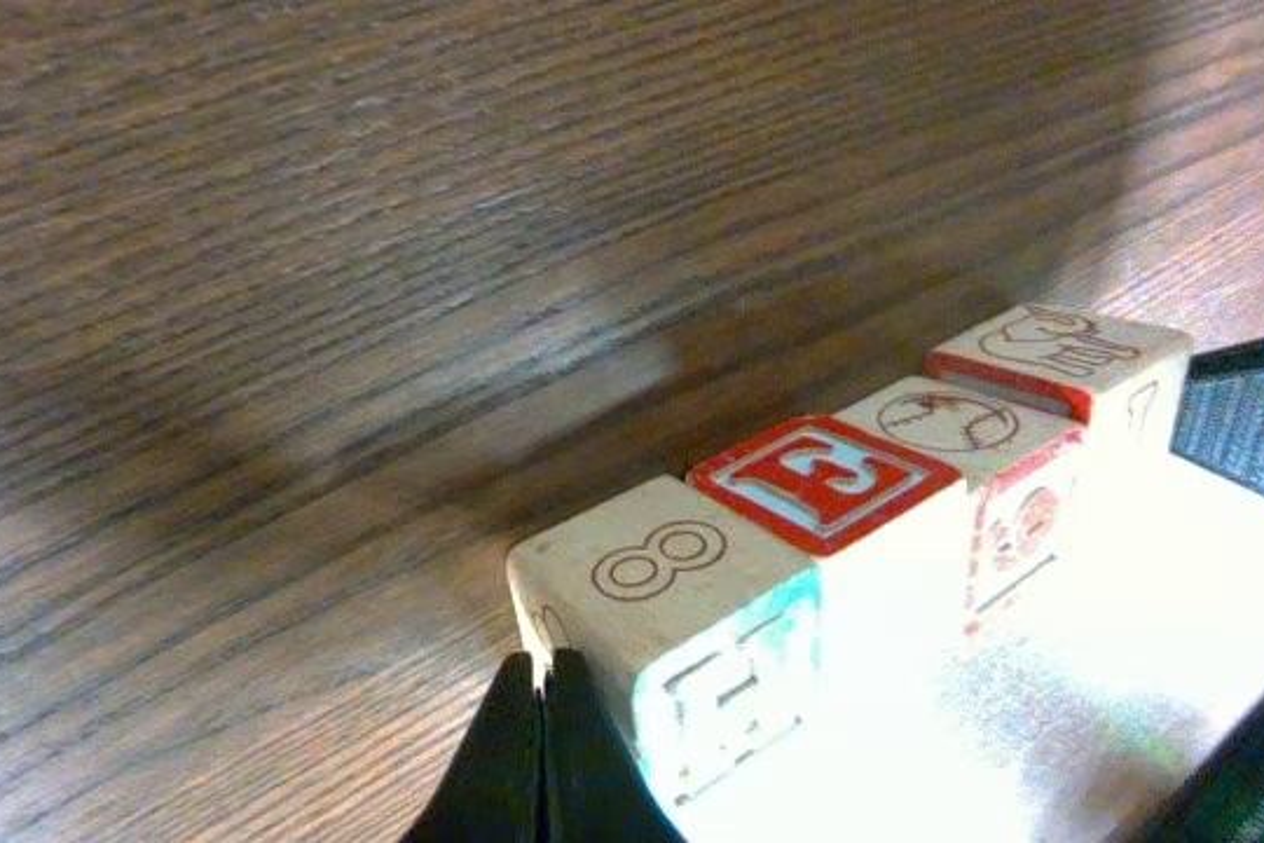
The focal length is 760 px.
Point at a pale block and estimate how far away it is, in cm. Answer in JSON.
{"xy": [1091, 366], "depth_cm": 12.6}
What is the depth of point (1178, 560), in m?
0.252
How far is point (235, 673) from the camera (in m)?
0.095
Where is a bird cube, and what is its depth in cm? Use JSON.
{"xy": [658, 586], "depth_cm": 9.5}
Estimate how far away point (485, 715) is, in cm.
7.6
